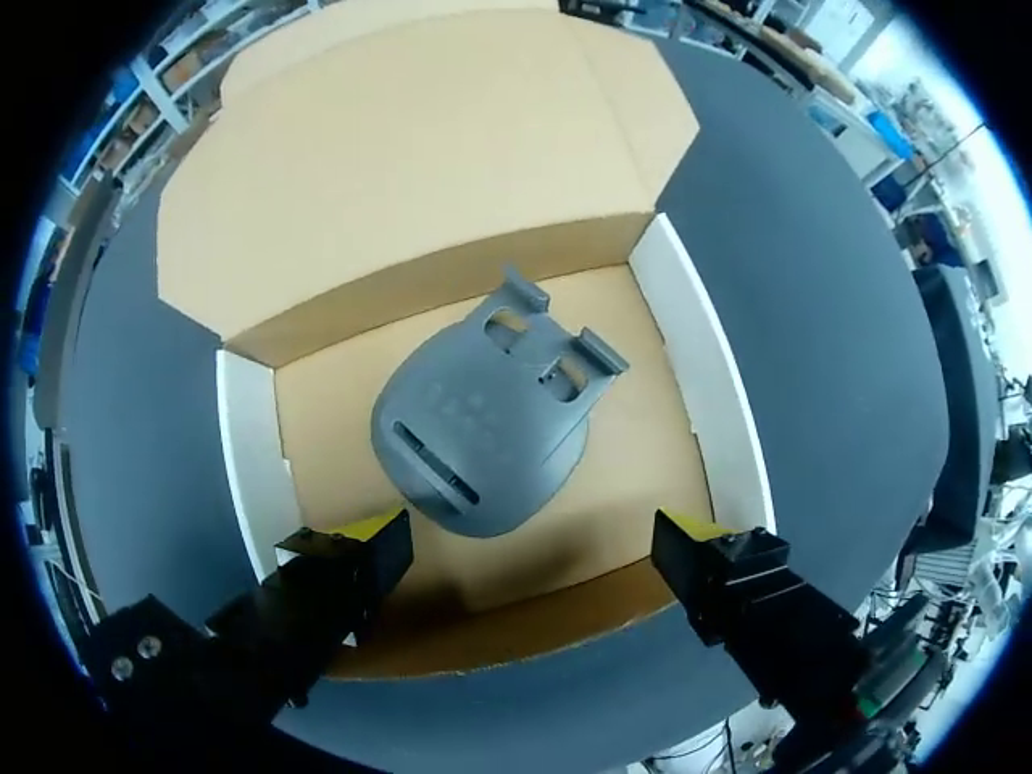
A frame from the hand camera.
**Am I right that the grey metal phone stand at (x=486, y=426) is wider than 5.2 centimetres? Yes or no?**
yes

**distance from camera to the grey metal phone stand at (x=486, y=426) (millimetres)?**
144 millimetres or so.

